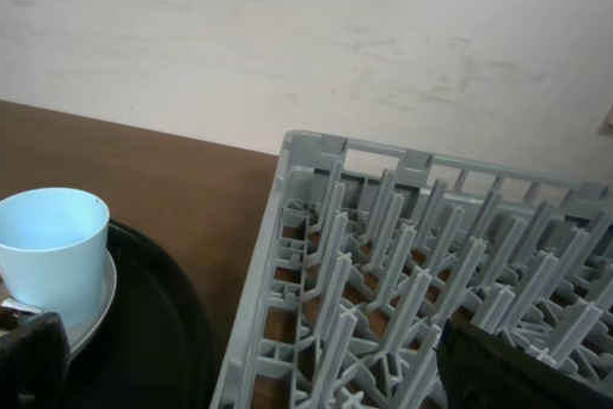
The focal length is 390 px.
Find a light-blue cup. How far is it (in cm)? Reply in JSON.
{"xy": [46, 225], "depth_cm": 29.3}
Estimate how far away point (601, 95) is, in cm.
49.4
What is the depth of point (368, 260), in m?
0.41
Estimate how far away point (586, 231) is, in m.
0.40
